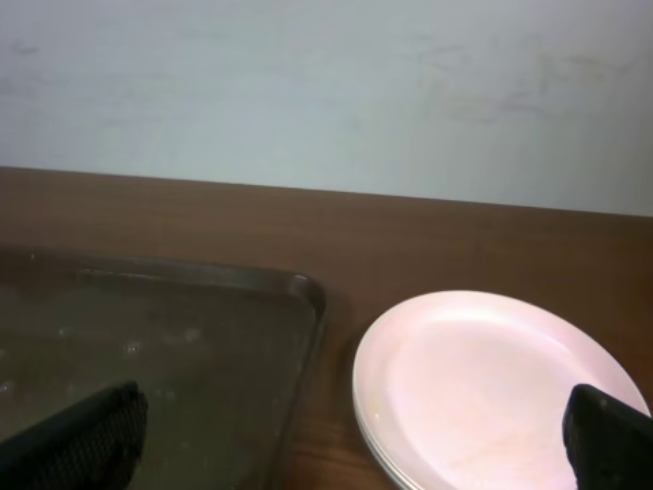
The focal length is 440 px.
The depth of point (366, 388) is 29.2 cm.
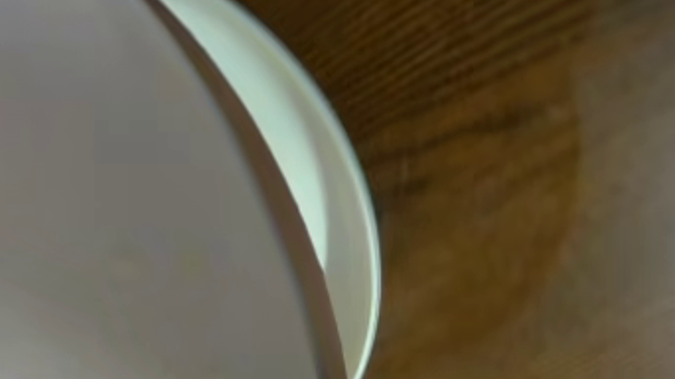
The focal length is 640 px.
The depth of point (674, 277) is 19.0 cm.
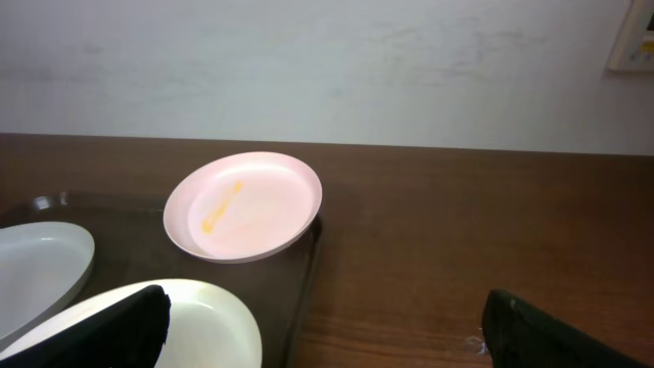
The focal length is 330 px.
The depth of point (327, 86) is 58.0 cm.
